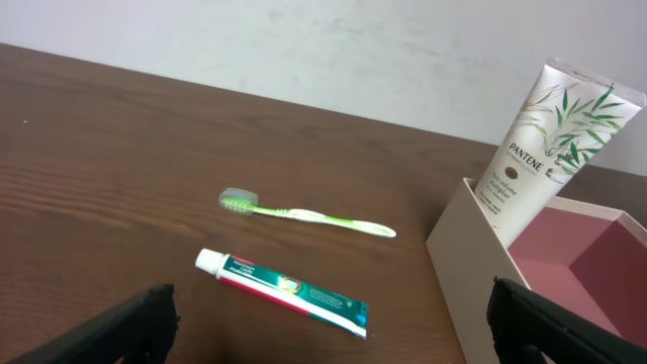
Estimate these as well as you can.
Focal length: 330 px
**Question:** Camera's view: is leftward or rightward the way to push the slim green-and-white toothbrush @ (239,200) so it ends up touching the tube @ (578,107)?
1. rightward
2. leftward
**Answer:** 1

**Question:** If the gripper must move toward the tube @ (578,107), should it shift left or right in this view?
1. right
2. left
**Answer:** 1

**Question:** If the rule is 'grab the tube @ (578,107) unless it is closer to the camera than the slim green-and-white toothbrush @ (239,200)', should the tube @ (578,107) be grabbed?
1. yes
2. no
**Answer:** 2

